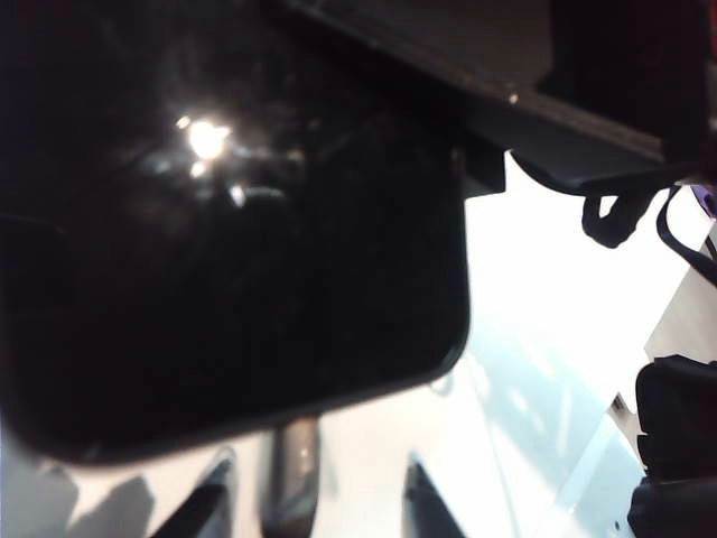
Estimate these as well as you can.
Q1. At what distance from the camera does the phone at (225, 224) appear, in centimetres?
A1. Looks like 7.5 centimetres.

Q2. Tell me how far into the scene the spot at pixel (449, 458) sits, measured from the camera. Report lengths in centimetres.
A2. It's roughly 25.1 centimetres from the lens.

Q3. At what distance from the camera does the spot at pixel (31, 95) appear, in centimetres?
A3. It's roughly 6.1 centimetres from the lens.

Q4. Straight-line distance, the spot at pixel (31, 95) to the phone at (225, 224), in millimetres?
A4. I'd say 28 millimetres.

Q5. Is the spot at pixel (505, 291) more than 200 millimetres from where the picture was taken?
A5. Yes.

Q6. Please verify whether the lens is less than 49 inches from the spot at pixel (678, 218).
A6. Yes.

